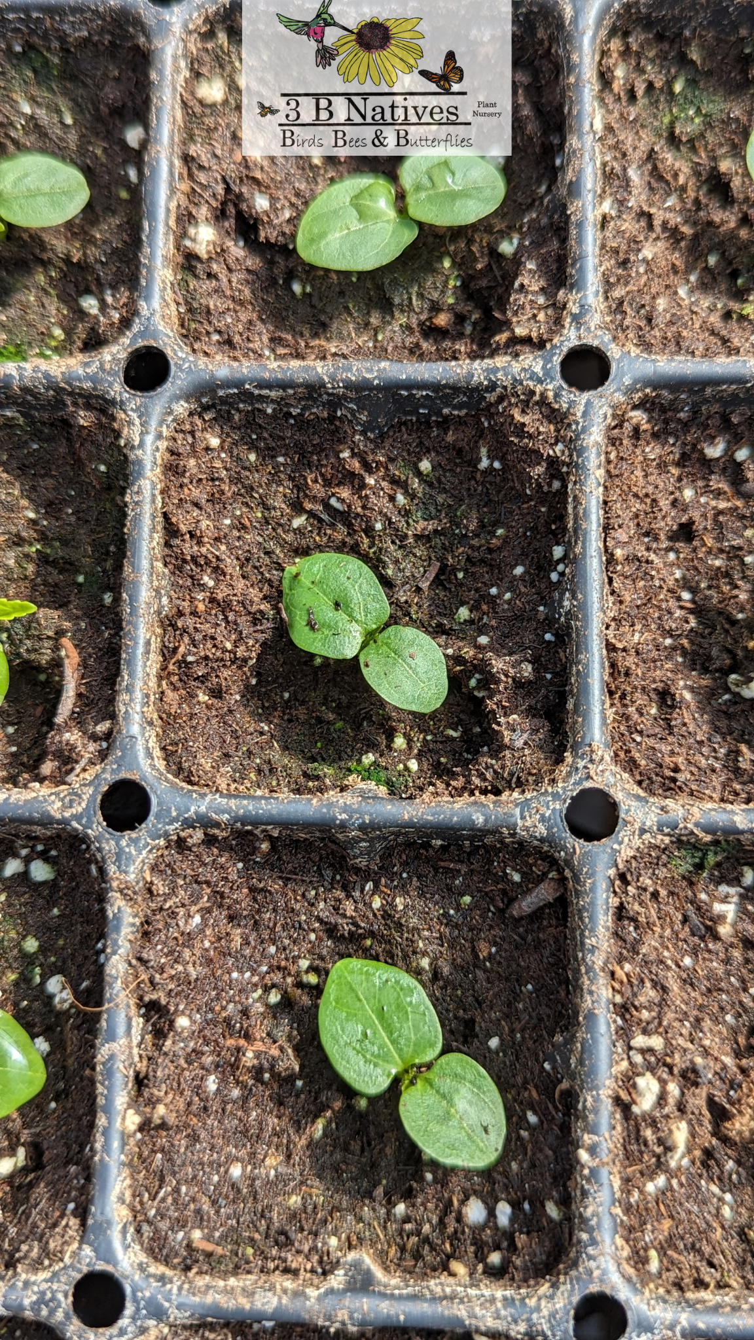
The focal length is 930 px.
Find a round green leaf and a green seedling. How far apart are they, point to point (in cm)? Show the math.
Round green leaf: pixel (376, 1024), depth ≈ 9.9 cm
Green seedling: pixel (377, 218), depth ≈ 10.9 cm
Offset in the image plane ≈ 9.1 cm
Depth offset = 10.9 - 9.9 = 1.0 cm
Distance = √(offset in the image plane² + depth offset²) = √(9.1² + 1.0²) = 9.2 cm
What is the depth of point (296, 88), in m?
0.114
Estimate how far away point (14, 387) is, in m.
0.111
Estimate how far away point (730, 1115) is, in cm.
9.9
